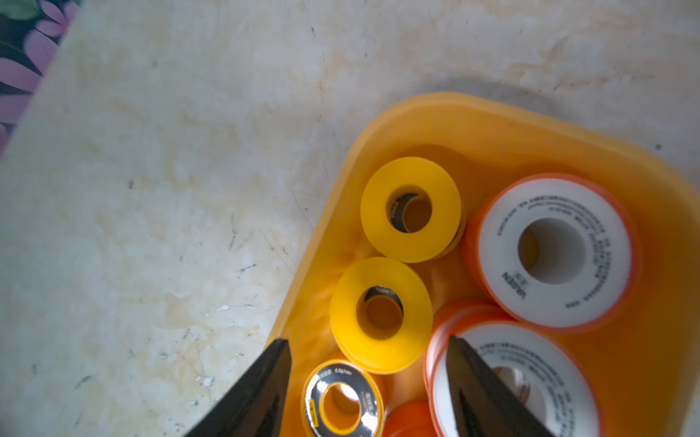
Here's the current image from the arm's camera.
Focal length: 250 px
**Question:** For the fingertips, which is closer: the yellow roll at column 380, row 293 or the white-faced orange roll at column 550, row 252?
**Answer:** The yellow roll.

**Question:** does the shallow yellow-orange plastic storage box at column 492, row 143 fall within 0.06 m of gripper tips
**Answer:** No.

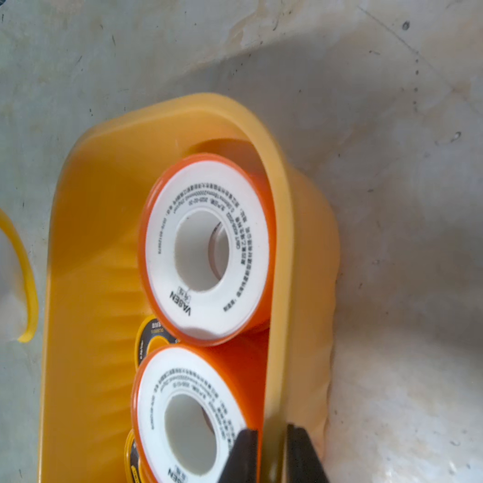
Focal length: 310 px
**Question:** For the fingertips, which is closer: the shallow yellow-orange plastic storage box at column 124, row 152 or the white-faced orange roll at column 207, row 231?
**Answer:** The white-faced orange roll.

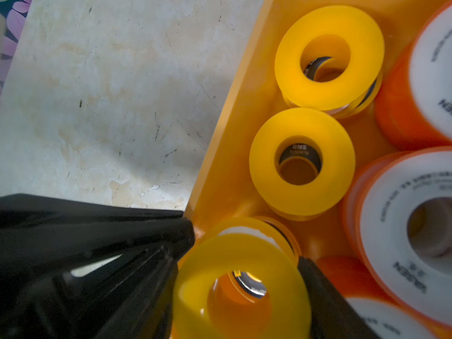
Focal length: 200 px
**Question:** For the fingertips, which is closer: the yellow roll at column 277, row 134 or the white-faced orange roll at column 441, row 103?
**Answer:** The yellow roll.

